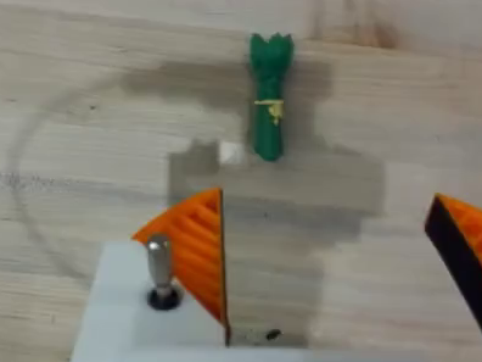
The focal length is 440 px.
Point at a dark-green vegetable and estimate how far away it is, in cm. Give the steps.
Location: (268, 95)
Opposite edges: (271, 35), (271, 161)
Size in the image = 161 − 35 = 126 px
Physical size ≈ 10.0 cm
Depth = focal length × physical size ÷ size in the image = 440 × 10.0 ÷ 126 = 34.9 cm
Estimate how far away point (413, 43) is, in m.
0.37
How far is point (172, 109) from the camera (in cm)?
37.8
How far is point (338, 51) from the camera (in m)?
0.37
